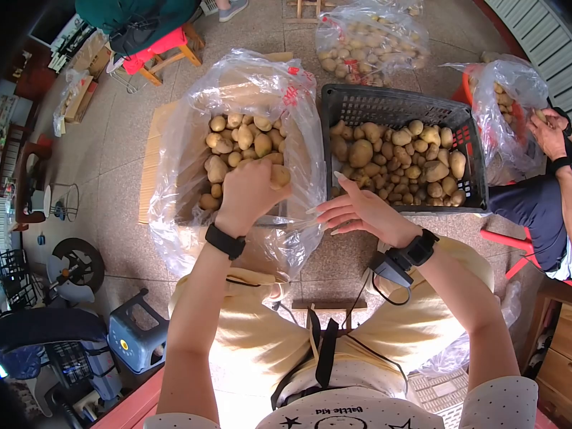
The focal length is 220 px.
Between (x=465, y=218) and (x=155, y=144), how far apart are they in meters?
1.15

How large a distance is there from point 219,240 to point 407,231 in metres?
0.25

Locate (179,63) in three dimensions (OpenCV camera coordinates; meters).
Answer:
(-0.602, -0.840, 0.901)

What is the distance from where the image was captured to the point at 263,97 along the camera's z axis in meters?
0.53

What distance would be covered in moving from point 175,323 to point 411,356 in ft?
1.43

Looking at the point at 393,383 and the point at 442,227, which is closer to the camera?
the point at 393,383

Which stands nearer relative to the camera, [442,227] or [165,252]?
[165,252]

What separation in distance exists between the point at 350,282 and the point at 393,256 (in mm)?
514

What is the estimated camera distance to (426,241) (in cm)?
24.2

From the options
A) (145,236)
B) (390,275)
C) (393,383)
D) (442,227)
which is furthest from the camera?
(145,236)

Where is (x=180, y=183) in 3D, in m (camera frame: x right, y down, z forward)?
(-0.275, -0.084, 0.525)

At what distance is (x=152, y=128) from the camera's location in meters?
0.55

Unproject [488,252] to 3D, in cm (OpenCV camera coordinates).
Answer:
(89.7, 15.6, 65.8)

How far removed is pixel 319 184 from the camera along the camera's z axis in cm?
47.5

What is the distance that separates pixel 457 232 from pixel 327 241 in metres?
0.55

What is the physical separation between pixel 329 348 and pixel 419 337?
0.655ft

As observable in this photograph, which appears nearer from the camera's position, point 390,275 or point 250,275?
point 390,275

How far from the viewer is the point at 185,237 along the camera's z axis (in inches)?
19.78

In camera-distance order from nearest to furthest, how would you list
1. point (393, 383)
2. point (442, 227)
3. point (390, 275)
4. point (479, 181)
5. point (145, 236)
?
point (390, 275) < point (393, 383) < point (479, 181) < point (442, 227) < point (145, 236)

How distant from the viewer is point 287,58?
519mm

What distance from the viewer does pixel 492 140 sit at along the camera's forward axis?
422 mm

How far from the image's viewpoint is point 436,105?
0.47m

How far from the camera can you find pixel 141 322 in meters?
0.85
